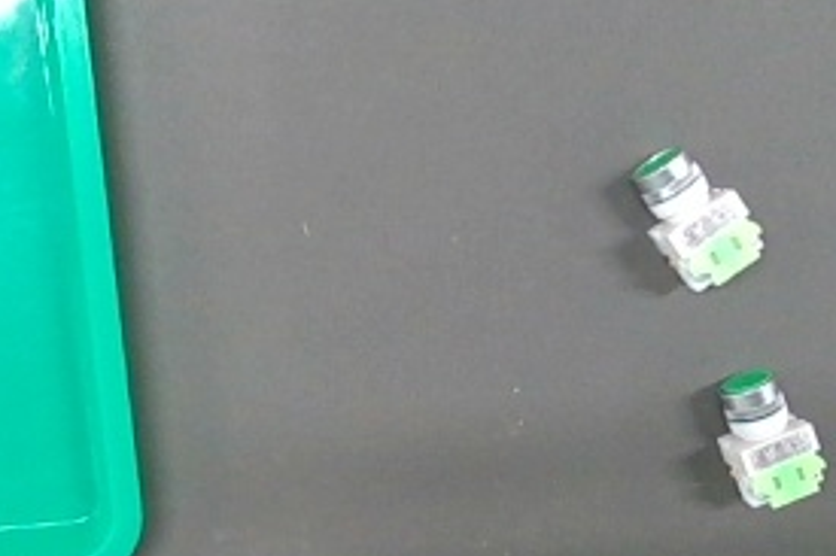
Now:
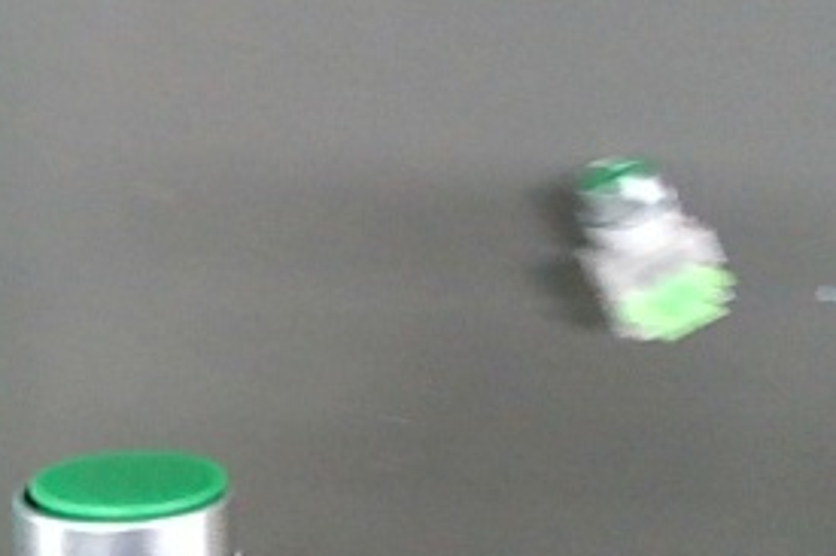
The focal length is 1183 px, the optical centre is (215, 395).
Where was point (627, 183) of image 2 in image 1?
[668, 165]
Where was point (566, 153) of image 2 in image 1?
[617, 155]
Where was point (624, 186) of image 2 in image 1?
[666, 168]
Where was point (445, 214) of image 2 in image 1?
[529, 215]
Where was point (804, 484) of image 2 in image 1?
out of view
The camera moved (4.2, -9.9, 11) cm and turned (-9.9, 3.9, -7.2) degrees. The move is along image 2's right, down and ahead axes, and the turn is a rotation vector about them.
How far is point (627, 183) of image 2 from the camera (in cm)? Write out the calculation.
Match in image 1: (668, 165)
Lens distortion: small
Corrected for the turn = (668, 165) rotated by (9.9, -3.9, 7.2) degrees = (635, 9)
Shift in y = 9 − 183 = -174 px
Pixels from centre = 9 − 395 = -386 px
Depth = (focal length × move down − pixels from centre × move ahead) / shift = (1183 × (-9.9) − (-386) × 11) / (-174) = (-11711.7 − (-4246)) / (-174) = -7465.7 / (-174) = 42.9 cm
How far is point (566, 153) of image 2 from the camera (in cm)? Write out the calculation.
Match in image 1: (617, 155)
Lens distortion: small
Corrected for the turn = (617, 155) rotated by (9.9, -3.9, 7.2) degrees = (586, -9)
Shift in y = -9 − 153 = -162 px
Pixels from centre = -9 − 395 = -404 px
Depth = (focal length × move down − pixels from centre × move ahead) / shift = (1183 × (-9.9) − (-404) × 11) / (-162) = (-11711.7 − (-4444)) / (-162) = -7267.7 / (-162) = 44.9 cm
